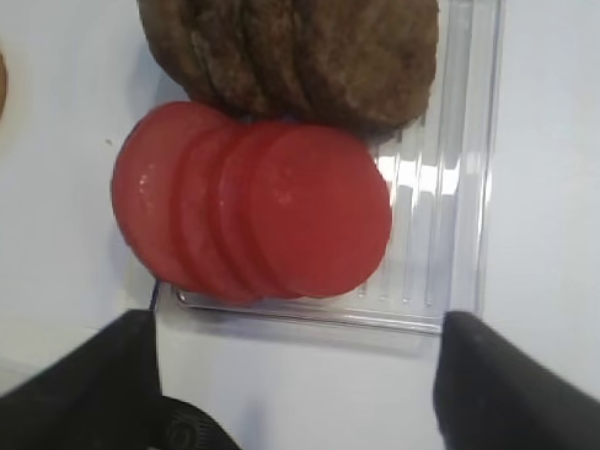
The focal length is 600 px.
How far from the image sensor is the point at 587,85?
0.305m

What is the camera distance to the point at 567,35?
0.309 m

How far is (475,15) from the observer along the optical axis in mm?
316

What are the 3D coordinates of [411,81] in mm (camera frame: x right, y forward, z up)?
(54, 293, 69)

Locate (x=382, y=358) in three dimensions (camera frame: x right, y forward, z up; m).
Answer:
(0.041, 0.297, -0.066)

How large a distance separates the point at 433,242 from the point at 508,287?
0.137 feet

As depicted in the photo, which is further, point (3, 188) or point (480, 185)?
point (3, 188)

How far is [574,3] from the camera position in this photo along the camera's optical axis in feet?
1.021

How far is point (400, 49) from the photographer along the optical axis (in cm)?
28.8

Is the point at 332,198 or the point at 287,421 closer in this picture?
the point at 332,198

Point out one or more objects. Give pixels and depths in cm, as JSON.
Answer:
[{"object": "tomatoes", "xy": [253, 215], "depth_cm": 25.0}]

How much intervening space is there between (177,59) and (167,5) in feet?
0.068

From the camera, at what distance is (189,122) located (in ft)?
0.837

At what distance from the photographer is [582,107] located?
0.996 feet

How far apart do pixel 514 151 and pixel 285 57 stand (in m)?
0.129

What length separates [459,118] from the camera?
31.0cm

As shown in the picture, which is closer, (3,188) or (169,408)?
(169,408)

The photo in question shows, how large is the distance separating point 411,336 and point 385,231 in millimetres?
55
